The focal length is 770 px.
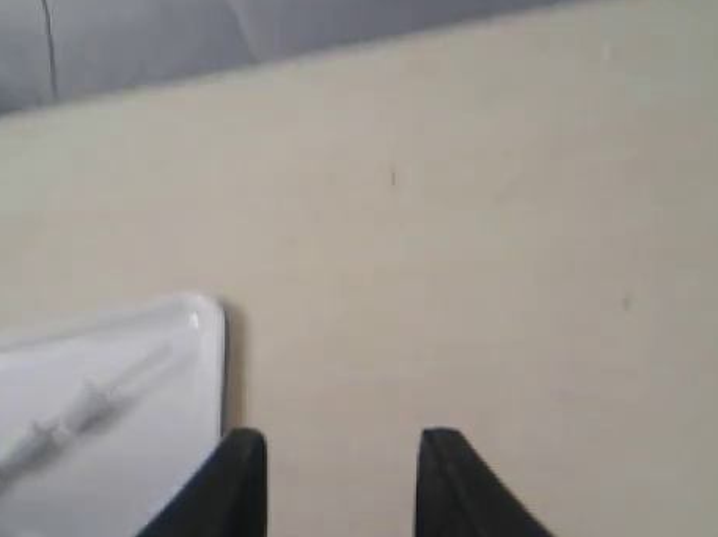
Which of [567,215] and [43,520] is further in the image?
[567,215]

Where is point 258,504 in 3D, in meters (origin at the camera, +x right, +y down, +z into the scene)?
(-0.014, 0.033, 0.107)

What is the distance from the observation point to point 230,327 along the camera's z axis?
47.6 centimetres

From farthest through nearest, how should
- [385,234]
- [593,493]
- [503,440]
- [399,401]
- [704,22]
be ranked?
[704,22] → [385,234] → [399,401] → [503,440] → [593,493]

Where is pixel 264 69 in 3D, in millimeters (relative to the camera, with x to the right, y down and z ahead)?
(-83, -174, 679)

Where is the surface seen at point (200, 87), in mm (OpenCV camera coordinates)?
(-141, -161, 687)

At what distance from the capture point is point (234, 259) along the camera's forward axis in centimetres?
51.9

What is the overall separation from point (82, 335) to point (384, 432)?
0.218m

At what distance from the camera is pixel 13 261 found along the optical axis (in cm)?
58.2

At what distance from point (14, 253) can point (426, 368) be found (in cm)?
34.9

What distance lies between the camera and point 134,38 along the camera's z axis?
2.677ft

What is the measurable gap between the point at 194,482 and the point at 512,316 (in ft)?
1.143

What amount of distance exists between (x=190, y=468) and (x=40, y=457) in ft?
0.316

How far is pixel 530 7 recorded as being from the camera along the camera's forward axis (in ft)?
2.460

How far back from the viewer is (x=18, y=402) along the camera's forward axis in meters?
0.473

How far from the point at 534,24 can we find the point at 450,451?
57.0cm

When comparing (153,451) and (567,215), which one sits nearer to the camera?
(153,451)

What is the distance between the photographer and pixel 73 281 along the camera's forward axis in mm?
545

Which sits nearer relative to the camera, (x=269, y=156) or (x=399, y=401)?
(x=399, y=401)

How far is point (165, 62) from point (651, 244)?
1.916 ft

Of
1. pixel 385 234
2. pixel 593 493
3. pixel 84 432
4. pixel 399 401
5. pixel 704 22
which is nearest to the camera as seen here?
pixel 593 493

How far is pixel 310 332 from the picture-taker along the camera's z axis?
45.7 cm

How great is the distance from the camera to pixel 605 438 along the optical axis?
0.365 meters
